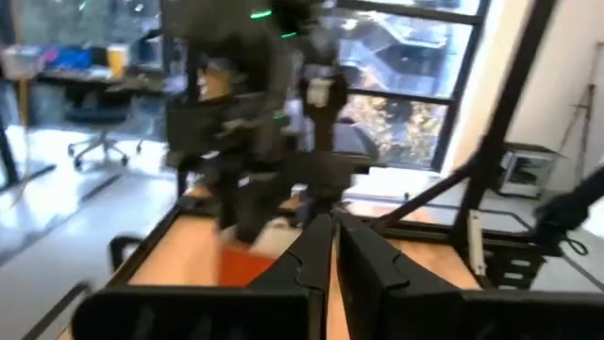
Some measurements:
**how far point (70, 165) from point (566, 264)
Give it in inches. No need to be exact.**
174 inches

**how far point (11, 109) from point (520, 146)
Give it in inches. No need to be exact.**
202 inches

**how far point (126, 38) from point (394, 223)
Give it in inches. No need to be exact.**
132 inches

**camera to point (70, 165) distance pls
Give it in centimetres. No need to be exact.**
296 centimetres

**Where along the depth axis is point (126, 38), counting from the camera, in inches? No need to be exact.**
120 inches

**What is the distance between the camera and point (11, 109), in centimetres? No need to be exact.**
280 centimetres

